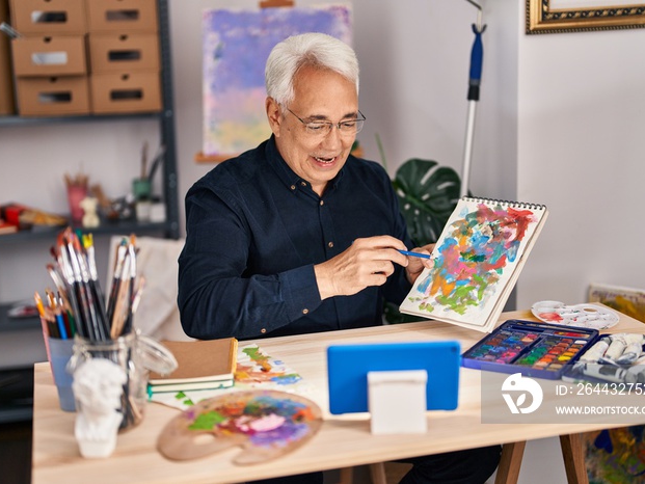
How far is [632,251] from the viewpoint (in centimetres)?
289

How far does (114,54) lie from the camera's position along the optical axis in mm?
3488

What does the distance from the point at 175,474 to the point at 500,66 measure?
216cm

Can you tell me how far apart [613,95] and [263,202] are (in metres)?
1.39

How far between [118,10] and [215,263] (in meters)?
1.87

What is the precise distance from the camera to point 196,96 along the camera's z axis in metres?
3.85

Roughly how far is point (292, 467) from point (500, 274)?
0.81 metres

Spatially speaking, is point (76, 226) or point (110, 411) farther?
point (76, 226)

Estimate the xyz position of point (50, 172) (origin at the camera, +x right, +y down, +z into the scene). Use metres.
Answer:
(-1.27, -0.32, 3.80)

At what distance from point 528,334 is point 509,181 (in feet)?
3.90

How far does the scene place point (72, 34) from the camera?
11.0ft

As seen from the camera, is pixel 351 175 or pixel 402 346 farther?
pixel 351 175

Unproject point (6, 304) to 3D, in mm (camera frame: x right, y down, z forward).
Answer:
(-1473, 293, 3810)

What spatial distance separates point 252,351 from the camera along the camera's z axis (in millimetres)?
1796

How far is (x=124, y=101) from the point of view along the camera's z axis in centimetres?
345

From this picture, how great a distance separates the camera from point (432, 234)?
3.10 meters

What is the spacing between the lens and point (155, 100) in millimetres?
3468

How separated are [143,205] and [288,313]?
6.41 feet

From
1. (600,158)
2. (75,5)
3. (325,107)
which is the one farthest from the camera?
(75,5)

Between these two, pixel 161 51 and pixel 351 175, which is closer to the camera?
pixel 351 175

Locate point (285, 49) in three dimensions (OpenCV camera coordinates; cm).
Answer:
(-9, -48, 202)

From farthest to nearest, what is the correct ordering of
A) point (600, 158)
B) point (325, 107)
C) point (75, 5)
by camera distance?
point (75, 5)
point (600, 158)
point (325, 107)

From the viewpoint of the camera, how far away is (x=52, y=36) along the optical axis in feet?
11.0
